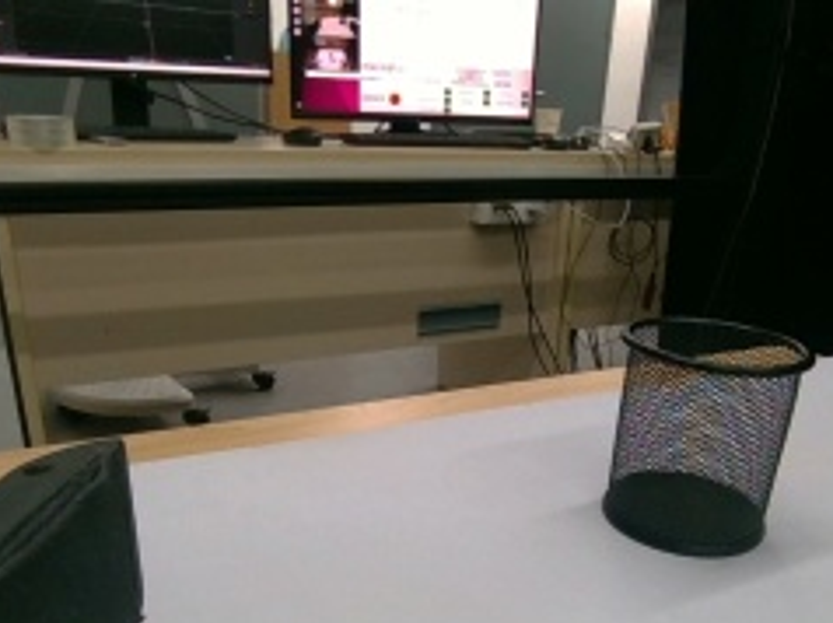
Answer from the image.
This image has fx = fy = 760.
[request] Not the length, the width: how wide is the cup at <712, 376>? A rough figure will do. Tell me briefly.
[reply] Probably around 0.07 metres.
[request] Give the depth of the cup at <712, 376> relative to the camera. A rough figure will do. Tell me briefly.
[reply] 0.34 metres, roughly.
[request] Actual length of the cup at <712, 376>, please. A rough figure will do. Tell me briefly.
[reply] Estimated 0.12 metres.
